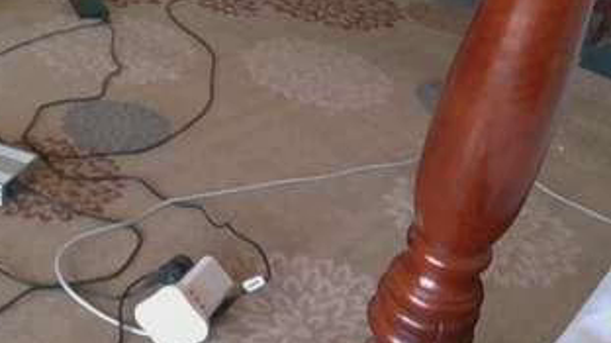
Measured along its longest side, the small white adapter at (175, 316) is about 0.17 m.
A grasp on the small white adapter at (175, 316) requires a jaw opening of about 0.10 m.
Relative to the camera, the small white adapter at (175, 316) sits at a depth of 1.21 m.
